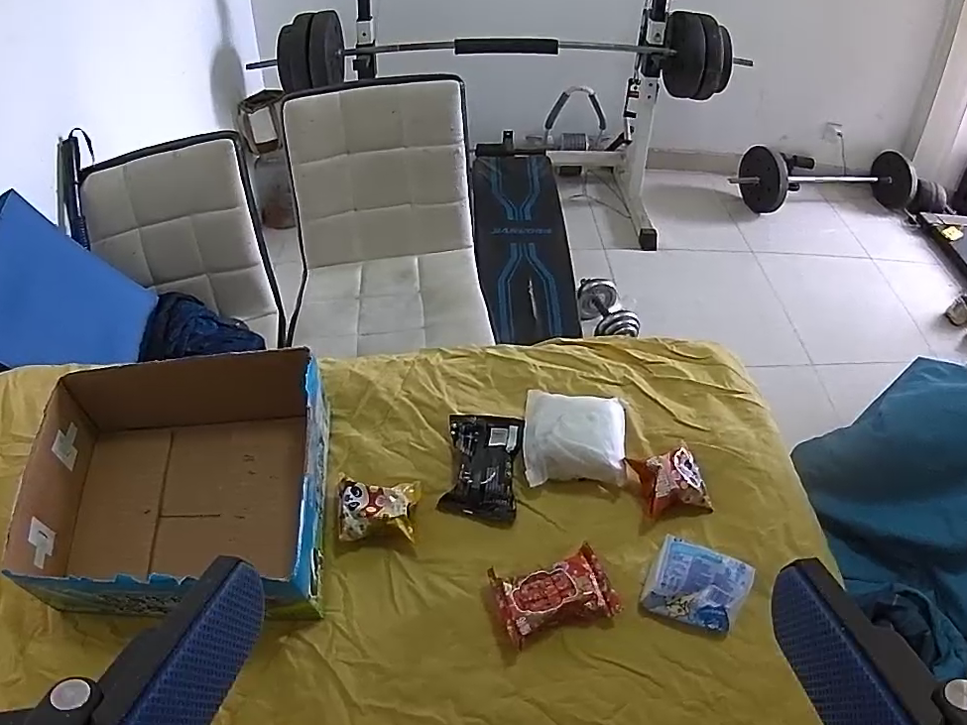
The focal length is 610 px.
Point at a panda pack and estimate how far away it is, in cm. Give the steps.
Pixel: (375, 508)
Edge pixels: (338, 510), (411, 510)
Size in pixels = 411 - 338 = 73 px
Actual size ≈ 7.4 cm
Distance from the camera = focal length · actual size / size in pixels = 610 · 7.4 / 73 = 61.8 cm
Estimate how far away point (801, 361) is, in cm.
175.9
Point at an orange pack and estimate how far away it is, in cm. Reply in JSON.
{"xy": [670, 480], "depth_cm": 60.5}
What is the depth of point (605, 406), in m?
0.665
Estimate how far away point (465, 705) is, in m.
0.488
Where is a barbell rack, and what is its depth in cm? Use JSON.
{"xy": [503, 48], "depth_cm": 177.3}
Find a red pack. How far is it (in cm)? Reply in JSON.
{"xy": [554, 593], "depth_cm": 53.0}
